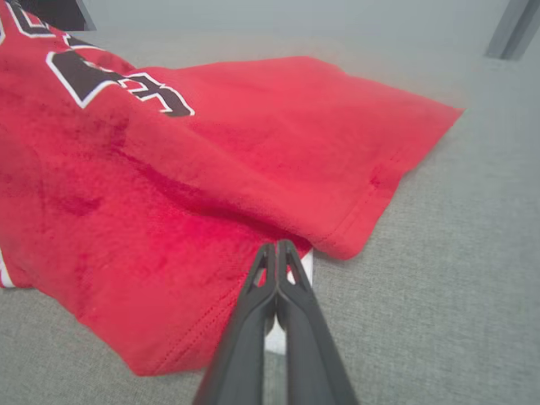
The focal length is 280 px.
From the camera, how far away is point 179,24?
0.713 m

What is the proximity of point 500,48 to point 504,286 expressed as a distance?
610mm

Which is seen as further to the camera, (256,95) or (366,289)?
(256,95)

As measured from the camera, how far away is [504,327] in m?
0.126

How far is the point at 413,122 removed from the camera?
0.674ft

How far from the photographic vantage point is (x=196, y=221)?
0.548ft

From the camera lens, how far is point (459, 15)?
51.6 cm

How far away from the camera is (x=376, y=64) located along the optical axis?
28.3 centimetres

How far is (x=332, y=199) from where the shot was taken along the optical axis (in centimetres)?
16.8

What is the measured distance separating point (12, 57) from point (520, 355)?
11.55 inches

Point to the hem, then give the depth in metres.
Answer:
[346, 239], 0.153 metres

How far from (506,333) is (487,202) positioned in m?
0.078

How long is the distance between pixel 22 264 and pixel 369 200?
0.671 feet

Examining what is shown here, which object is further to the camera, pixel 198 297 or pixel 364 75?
pixel 364 75

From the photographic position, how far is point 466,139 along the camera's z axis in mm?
202

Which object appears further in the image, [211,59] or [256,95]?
[211,59]

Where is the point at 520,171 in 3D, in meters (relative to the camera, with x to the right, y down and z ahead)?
(0.166, -0.021, 0.180)

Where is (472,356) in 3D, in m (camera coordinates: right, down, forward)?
(0.094, 0.072, 0.121)
